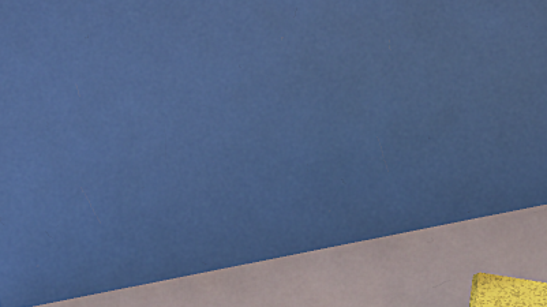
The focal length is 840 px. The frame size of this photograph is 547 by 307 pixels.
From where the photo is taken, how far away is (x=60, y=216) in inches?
13.55

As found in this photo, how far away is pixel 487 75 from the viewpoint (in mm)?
382

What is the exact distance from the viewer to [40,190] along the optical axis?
33.6cm

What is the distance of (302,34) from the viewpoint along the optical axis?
1.122 ft

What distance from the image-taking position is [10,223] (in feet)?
1.109

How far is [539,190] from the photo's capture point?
42.5 centimetres

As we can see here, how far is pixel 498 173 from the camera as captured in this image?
41.2cm

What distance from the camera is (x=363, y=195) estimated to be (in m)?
0.391

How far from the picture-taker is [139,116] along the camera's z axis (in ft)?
1.099
